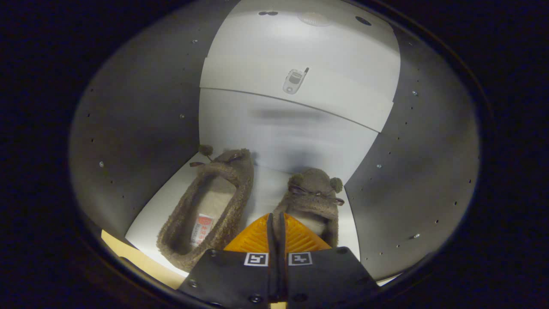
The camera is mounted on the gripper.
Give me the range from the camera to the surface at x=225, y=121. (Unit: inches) 10.5 in
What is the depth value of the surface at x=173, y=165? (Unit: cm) 22.4 cm
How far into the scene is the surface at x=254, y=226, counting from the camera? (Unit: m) 0.115 m
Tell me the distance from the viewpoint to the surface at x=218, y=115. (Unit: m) 0.259 m
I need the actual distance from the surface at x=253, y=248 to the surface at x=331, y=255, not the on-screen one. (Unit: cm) 5.4 cm
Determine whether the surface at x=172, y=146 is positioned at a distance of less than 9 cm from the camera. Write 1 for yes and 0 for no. 0
